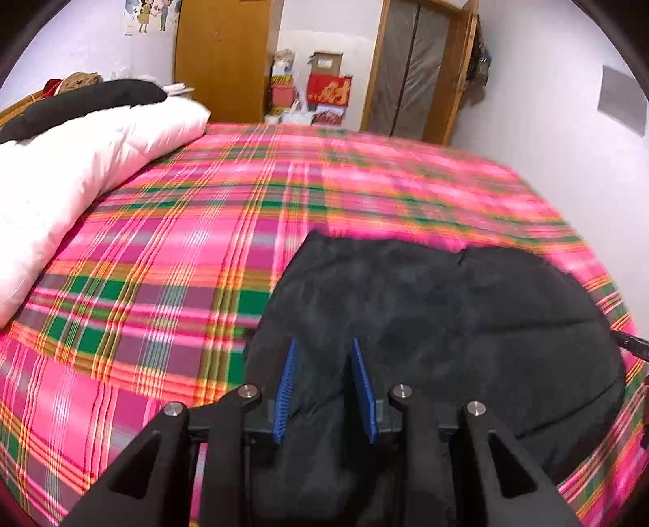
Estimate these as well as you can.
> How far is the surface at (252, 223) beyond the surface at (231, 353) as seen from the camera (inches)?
5.6in
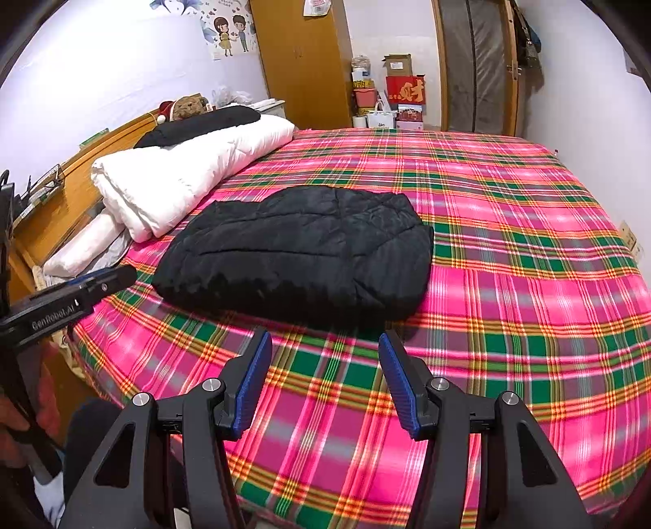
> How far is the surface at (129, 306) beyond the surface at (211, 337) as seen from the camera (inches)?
3.0in
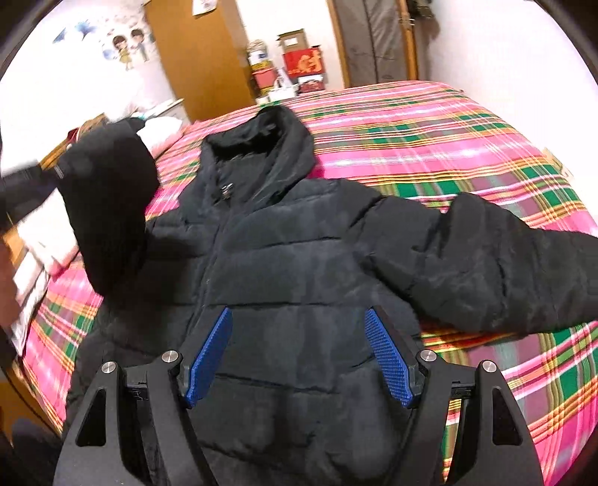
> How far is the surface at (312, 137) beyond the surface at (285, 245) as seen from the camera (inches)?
3.7in
